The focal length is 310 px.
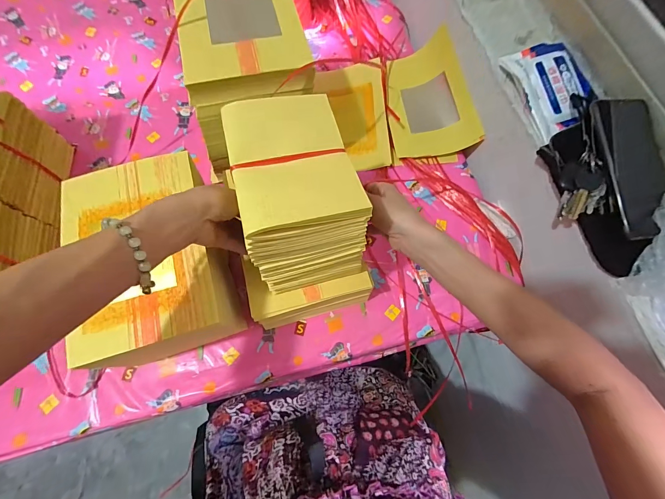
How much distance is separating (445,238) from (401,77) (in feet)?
1.442

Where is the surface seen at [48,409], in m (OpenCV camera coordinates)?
(-0.385, 0.216, 0.421)

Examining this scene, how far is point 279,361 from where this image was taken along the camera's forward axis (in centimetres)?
45.0

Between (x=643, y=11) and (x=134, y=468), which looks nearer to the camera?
(x=643, y=11)

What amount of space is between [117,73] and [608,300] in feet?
2.949

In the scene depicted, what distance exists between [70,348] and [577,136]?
0.650 m

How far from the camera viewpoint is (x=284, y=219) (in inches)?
10.60

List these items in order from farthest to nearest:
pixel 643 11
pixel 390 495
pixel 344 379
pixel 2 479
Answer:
pixel 2 479 > pixel 344 379 > pixel 643 11 > pixel 390 495

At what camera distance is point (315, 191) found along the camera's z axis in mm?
292

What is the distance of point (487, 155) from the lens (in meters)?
0.544

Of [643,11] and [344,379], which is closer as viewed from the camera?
[643,11]

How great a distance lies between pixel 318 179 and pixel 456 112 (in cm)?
39.2

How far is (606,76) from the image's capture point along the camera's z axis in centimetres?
42.3

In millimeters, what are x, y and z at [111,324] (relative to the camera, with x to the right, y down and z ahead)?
(-241, 82, 340)

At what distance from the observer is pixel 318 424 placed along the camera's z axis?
47.0 cm

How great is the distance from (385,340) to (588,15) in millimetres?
532

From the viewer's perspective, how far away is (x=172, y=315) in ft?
1.117

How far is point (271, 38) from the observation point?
0.409m

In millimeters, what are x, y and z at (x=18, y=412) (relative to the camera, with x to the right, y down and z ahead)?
(-425, 221, 421)

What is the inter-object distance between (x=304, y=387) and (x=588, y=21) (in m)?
0.736

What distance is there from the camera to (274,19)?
42.0cm

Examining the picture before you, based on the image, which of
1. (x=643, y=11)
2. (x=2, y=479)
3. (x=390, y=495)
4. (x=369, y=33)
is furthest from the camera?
(x=2, y=479)

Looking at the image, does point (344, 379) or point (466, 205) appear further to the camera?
point (344, 379)
